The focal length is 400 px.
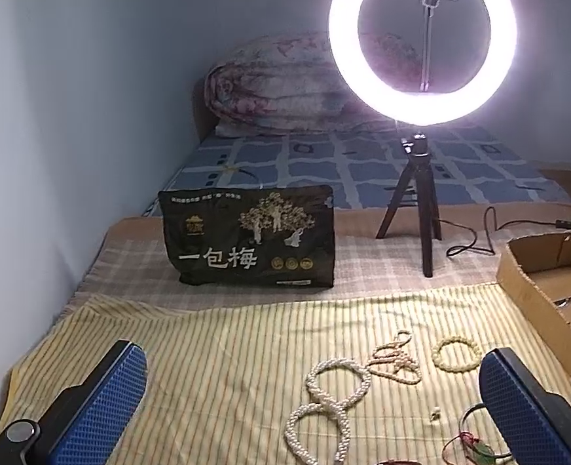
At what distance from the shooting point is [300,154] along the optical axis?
1114 mm

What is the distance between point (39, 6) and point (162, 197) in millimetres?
350

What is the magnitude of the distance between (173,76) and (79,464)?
1.126 meters

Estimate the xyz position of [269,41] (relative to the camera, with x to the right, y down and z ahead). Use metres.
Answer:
(-0.057, -0.608, 1.191)

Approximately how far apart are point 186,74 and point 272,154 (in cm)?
38.4

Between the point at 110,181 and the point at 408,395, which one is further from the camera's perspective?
the point at 110,181

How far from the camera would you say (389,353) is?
0.437 metres

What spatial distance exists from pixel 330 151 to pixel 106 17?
70.4 centimetres

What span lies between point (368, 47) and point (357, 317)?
340 millimetres

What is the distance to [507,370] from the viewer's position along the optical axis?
8.9 centimetres

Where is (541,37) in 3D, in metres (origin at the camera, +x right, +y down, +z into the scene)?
(1.234, -0.955, 1.509)

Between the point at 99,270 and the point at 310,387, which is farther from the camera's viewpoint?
the point at 99,270

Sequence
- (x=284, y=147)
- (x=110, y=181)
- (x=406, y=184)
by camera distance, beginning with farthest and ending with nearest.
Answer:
1. (x=284, y=147)
2. (x=110, y=181)
3. (x=406, y=184)

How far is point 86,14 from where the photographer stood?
572mm

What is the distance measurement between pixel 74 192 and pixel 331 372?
0.480 metres

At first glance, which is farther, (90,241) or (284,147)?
(284,147)

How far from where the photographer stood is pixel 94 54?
0.624 meters

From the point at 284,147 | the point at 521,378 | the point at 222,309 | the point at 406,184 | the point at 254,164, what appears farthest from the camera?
the point at 284,147

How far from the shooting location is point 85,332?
484 millimetres

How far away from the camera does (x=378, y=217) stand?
733 mm

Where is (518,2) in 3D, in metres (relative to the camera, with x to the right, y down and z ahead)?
(1.081, -1.086, 1.441)

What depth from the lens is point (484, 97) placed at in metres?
0.493

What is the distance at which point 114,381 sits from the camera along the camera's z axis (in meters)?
0.093
